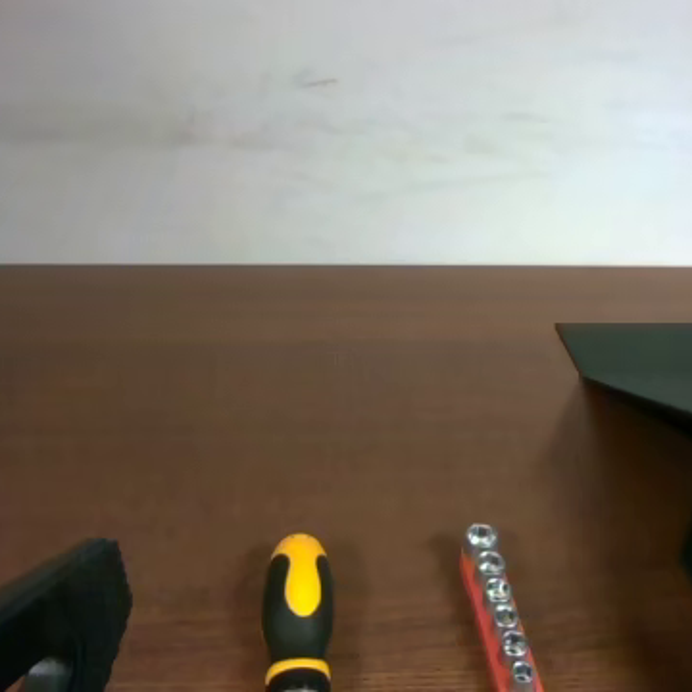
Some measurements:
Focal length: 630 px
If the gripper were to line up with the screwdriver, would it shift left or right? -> left
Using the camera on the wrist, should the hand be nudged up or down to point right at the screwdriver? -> down
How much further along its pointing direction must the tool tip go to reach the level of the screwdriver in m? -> 0.110
